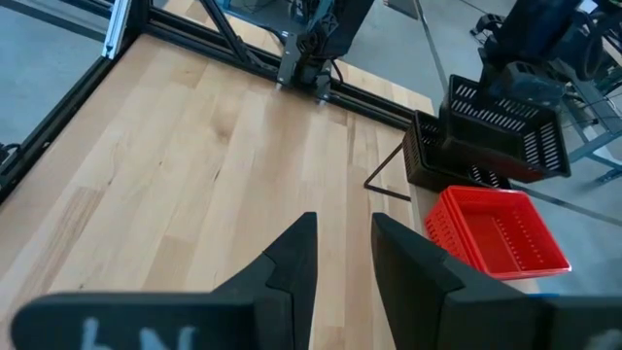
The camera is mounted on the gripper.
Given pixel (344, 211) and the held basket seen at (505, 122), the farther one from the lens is pixel (344, 211).
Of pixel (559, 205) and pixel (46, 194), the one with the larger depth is pixel (559, 205).
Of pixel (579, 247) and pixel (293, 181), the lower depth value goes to pixel (293, 181).
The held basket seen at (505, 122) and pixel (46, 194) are 25.7 inches apart.
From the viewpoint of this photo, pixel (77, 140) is 18.1 inches away.
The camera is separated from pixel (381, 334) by 18.3 inches.
